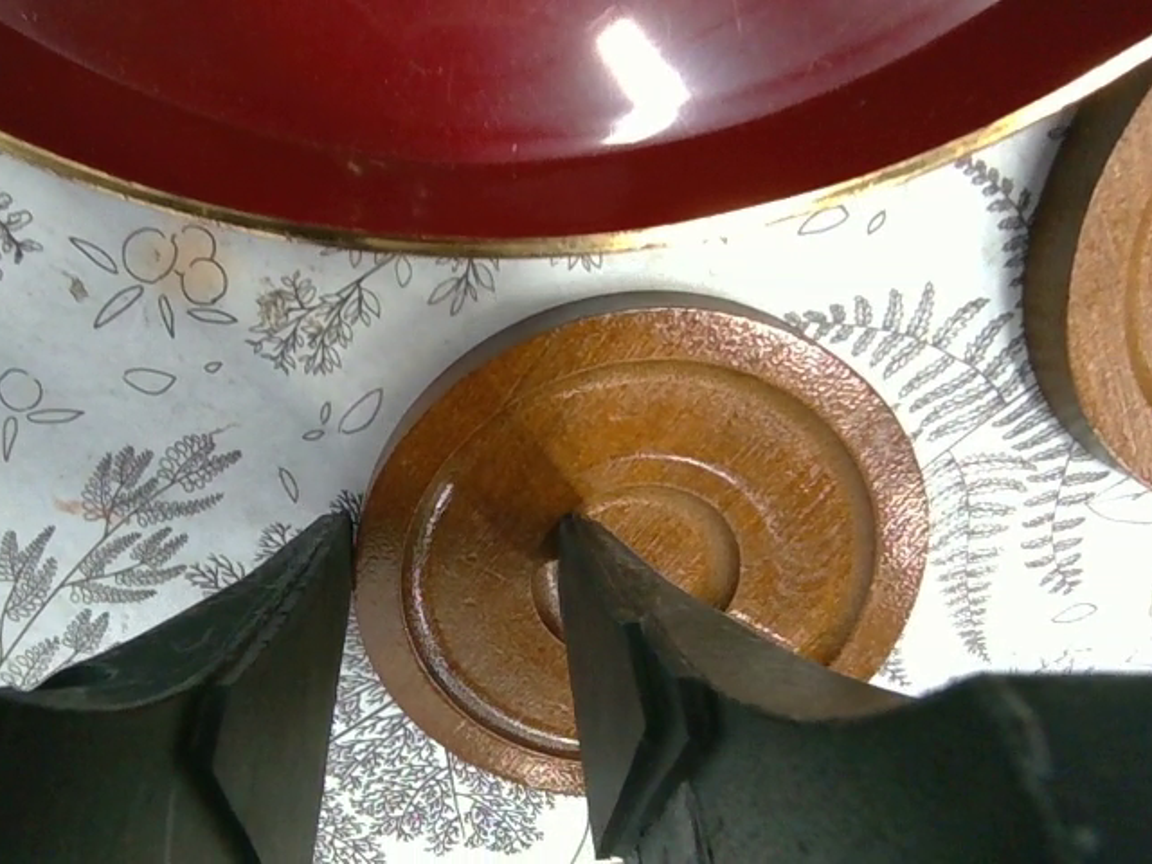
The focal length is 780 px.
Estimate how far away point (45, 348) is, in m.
0.137
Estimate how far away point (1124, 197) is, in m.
0.121
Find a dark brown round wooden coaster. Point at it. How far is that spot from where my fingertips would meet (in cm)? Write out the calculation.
Where the fingertips would meet: pixel (465, 537), depth ≈ 14.9 cm
Dark brown round wooden coaster: pixel (650, 413), depth ≈ 13.7 cm
Ahead = object depth - fingertip depth = 13.7 - 14.9 = -1.2 cm
Right of the fingertips ≈ 3.3 cm
Down from the fingertips ≈ -2.4 cm
Straight-line distance = sqrt(ahead^2 + right^2 + down^2) = sqrt((-1.2)^2 + 3.3^2 + (-2.4)^2) = 4.3 cm
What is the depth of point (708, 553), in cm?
15.0
